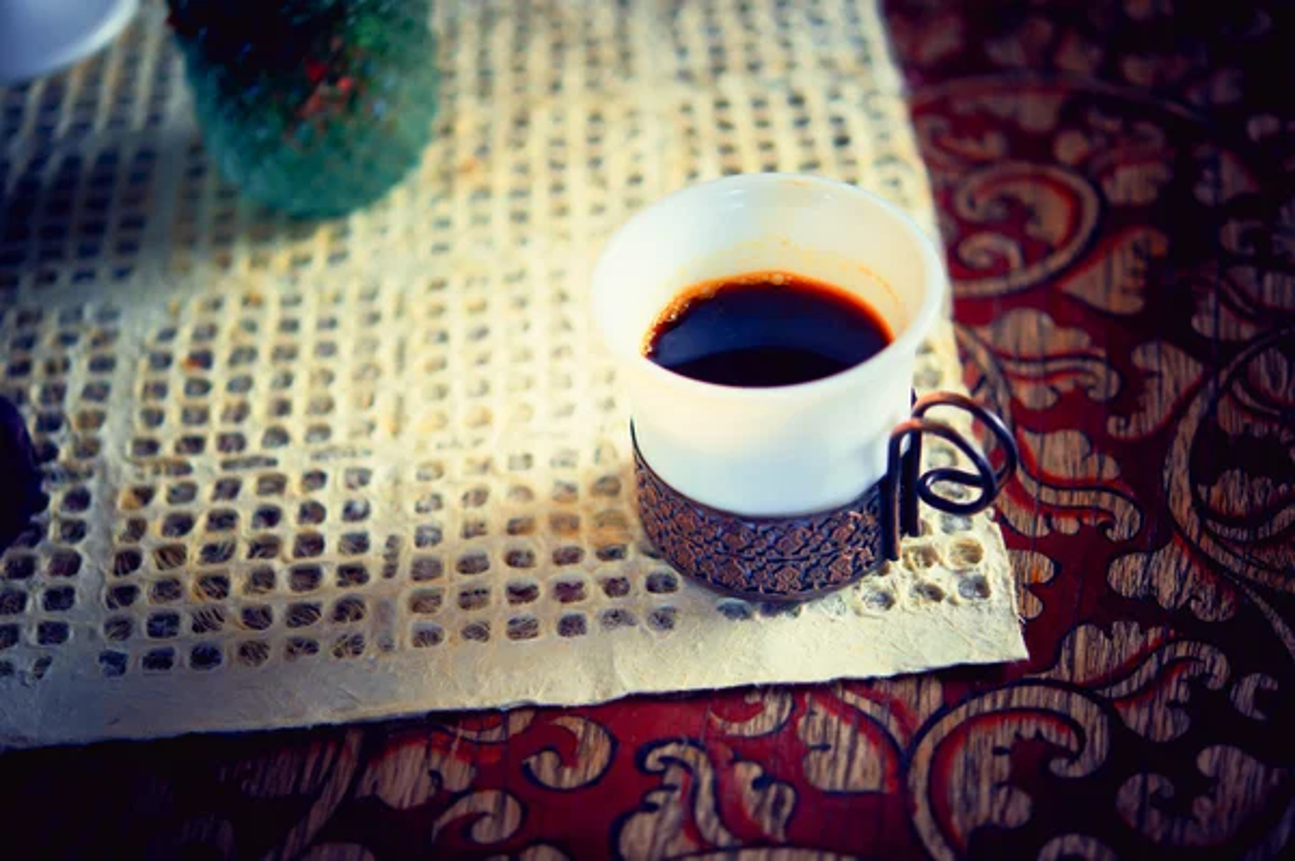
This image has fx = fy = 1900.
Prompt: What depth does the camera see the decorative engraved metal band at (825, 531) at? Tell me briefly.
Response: Close to 416 millimetres.

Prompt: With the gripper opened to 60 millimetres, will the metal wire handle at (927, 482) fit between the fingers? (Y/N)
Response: Y

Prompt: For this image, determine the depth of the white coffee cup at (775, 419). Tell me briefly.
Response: 390 millimetres.

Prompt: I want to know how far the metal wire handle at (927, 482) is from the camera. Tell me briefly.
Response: Looks like 418 millimetres.

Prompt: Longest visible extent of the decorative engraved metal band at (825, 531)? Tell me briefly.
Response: 81 millimetres end to end.

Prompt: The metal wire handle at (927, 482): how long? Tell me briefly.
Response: Estimated 38 millimetres.

